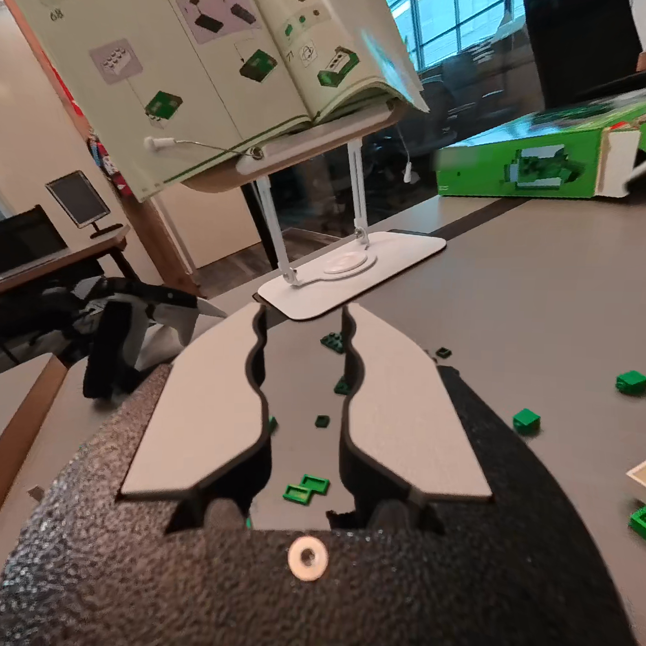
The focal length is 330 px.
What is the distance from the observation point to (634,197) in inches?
15.08

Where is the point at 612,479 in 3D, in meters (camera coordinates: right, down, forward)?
(0.125, 0.069, 0.150)

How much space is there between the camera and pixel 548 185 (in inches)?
17.56

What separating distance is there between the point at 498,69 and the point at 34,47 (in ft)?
13.03

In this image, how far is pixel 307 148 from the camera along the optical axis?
1.117 feet

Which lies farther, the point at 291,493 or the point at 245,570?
the point at 291,493

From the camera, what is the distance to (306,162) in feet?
11.89

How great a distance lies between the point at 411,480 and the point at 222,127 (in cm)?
32.3

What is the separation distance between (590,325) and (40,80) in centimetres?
394.1

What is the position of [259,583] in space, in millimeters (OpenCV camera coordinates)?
(-9, 37, 45)

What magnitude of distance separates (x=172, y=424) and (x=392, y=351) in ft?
0.21

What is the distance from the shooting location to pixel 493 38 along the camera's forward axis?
11.713ft

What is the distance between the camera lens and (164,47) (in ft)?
0.89

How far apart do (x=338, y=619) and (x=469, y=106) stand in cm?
406.7

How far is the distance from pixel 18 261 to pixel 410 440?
275.5cm

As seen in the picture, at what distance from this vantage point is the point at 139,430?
0.07m

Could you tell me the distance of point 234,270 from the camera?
3180mm

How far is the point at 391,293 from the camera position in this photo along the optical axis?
359 mm

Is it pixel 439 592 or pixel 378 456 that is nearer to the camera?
pixel 439 592

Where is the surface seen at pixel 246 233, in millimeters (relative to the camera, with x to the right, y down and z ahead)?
(-903, -1017, 3751)

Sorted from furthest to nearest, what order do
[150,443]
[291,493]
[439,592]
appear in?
[291,493], [150,443], [439,592]

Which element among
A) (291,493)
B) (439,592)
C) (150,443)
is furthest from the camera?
(291,493)
